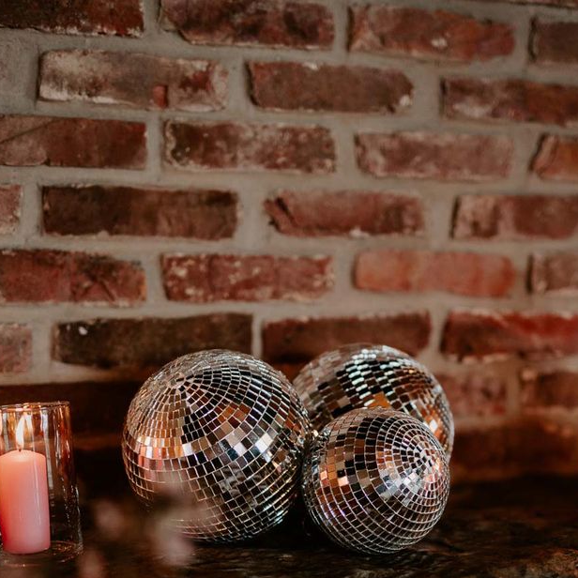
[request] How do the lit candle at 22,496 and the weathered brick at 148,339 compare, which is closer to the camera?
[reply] the lit candle
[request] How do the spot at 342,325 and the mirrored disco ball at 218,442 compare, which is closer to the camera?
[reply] the mirrored disco ball at 218,442
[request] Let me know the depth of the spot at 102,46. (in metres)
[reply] 1.39 meters
